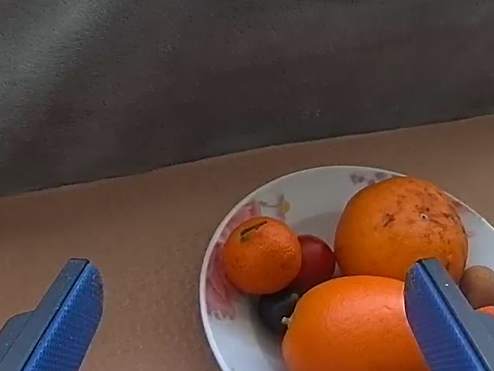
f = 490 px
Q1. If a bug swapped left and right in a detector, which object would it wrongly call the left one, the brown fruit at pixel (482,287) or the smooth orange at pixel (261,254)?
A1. the brown fruit

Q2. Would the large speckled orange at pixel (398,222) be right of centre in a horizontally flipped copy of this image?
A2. no

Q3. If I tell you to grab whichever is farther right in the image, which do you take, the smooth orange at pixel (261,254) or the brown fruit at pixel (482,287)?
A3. the brown fruit

